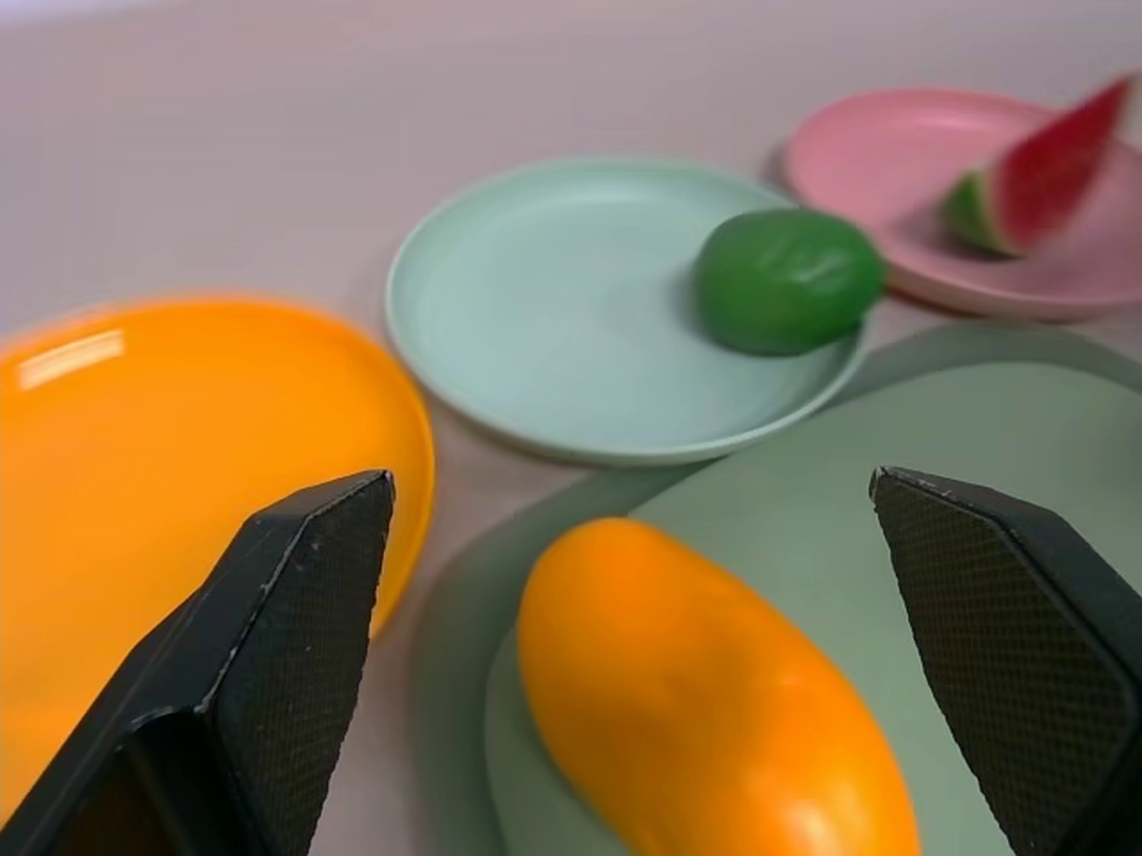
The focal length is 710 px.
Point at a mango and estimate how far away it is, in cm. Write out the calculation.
Pixel: (716, 705)
Edge pixels: (604, 822), (803, 635)
Apparent size = sqrt((803 - 604)^2 + (822 - 635)^2) = 273 px
True size: about 6.3 cm
Distance = focal length * true size / apparent size = 710 * 6.3 / 273 = 16.4 cm
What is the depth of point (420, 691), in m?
0.199
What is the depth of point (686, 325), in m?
0.299
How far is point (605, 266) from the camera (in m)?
0.325
